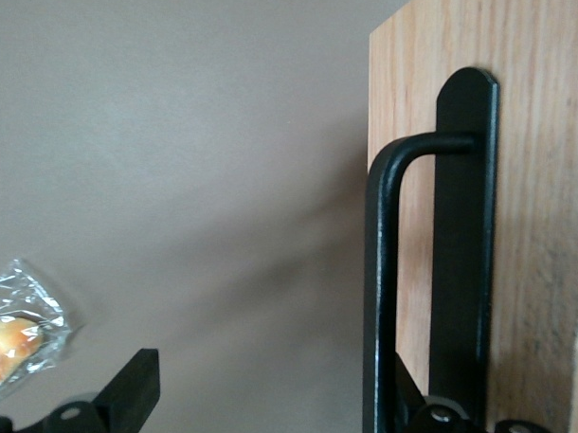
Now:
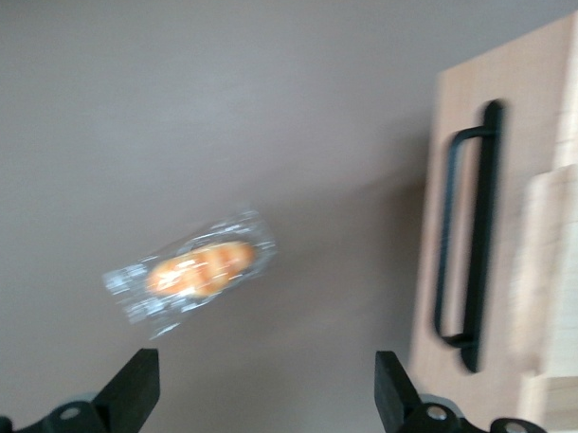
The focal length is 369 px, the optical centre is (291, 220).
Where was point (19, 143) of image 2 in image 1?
out of view
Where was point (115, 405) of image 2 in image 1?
on the gripper
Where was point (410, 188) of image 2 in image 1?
[284, 226]
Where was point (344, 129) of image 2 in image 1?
[172, 150]
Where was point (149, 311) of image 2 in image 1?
out of view
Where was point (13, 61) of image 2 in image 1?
out of view
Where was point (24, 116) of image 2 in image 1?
out of view
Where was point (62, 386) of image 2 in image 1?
out of view
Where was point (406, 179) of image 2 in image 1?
[277, 215]
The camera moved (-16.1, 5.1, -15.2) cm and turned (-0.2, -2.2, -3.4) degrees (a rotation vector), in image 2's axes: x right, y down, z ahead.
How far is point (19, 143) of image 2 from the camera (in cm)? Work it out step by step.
Same point in image 1: out of view, so can't triangulate
Estimated depth ≈ 42.7 cm
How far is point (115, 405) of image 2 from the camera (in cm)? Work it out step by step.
Same point in image 1: it moves with the camera, so can't triangulate
Estimated depth ≈ 11.3 cm
